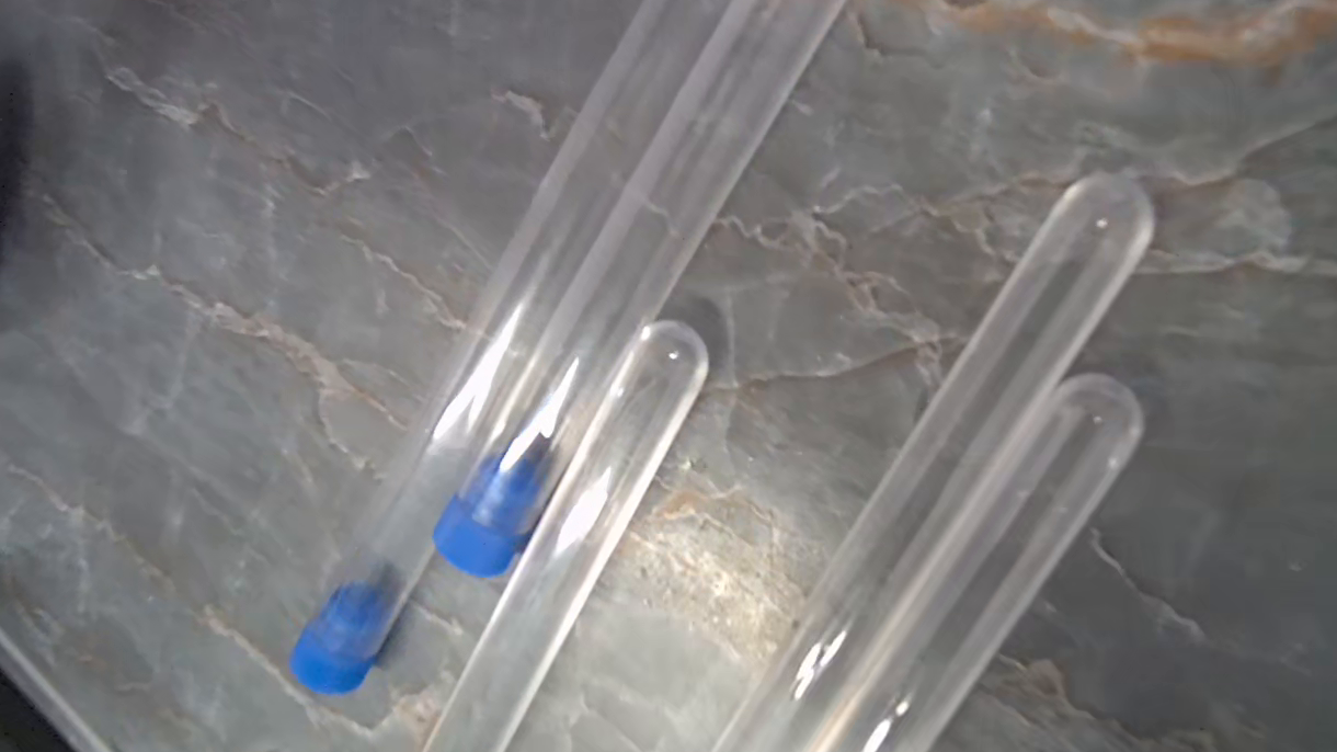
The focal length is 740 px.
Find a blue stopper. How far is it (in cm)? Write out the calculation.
Position in the image: (349, 628)
Opposite edges: (312, 691), (373, 586)
Apparent size = sqrt((373 - 312)**2 + (691 - 586)**2) = 121 px
Physical size ~ 2.4 cm
Depth = focal length * physical size / apparent size = 740 * 2.4 / 121 = 14.7 cm
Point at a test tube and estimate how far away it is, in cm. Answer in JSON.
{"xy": [465, 505], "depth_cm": 13.9}
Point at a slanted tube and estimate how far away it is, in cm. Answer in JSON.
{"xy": [655, 386], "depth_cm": 13.4}
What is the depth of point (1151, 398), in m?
0.109
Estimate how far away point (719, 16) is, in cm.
12.3
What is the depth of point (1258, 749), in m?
0.110
